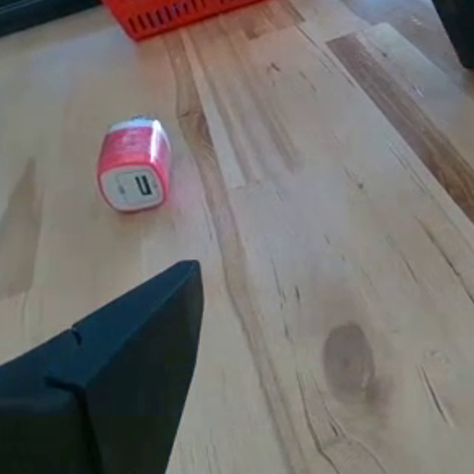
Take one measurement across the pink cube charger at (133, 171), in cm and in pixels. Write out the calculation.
Real span: about 4.4 cm
Edge pixels: (133, 119), (133, 210)
Span in the image = 210 - 119 = 91 px
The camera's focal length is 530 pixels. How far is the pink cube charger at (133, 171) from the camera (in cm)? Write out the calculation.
Depth = focal length * real span / span in the image = 530 * 4.4 / 91 = 25.6 cm
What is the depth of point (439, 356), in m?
0.168
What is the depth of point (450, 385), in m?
0.161
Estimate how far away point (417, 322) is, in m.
0.179
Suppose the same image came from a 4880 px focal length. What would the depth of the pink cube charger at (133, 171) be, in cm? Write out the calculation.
Depth = focal length * real span / span in the image = 4880 * 4.4 / 91 = 236.0 cm
